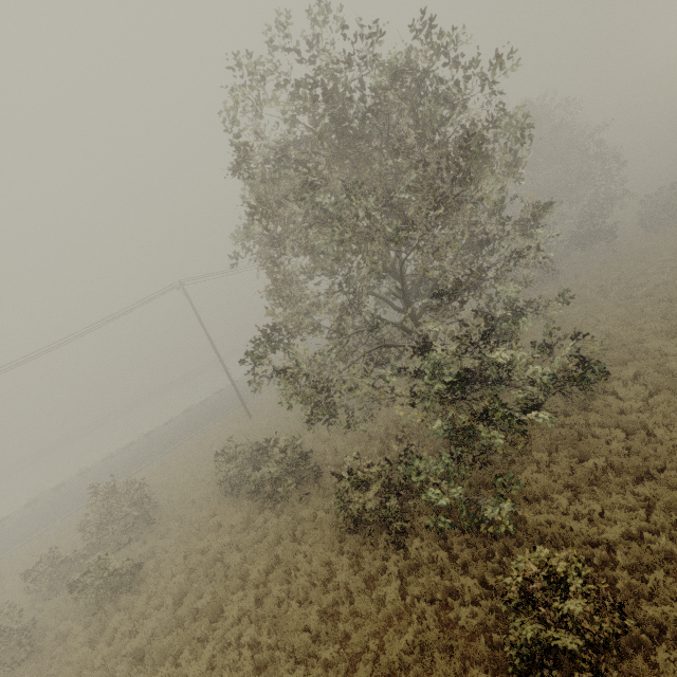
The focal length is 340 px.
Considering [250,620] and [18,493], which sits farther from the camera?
[18,493]

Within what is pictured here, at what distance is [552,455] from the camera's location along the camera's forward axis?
11.7 meters

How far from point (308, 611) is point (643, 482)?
1031 centimetres

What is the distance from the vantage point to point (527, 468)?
442 inches

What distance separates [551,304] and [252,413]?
23.2 metres

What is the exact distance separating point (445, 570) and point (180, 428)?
30.3m

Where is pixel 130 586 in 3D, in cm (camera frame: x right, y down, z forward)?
(-851, 1015, 1385)

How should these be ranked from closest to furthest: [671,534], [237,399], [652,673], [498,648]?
1. [652,673]
2. [498,648]
3. [671,534]
4. [237,399]

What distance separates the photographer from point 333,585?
10.5 meters

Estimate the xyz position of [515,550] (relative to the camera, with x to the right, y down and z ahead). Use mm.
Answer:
(4670, 5590, 8922)

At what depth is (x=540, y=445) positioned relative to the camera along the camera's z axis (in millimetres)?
11914

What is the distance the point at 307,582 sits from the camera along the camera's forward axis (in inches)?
429

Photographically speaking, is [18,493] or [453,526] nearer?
[453,526]

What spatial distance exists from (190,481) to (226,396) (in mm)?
17440

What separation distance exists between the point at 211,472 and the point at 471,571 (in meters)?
16.7

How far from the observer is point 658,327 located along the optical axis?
15.6 meters

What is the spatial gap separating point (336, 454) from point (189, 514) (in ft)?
27.1

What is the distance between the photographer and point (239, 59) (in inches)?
292

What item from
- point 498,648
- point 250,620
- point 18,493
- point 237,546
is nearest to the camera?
point 498,648

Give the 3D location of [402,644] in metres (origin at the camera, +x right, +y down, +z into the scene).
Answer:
(1.50, 7.18, 7.94)

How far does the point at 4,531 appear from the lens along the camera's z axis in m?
26.7

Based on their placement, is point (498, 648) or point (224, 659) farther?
point (224, 659)
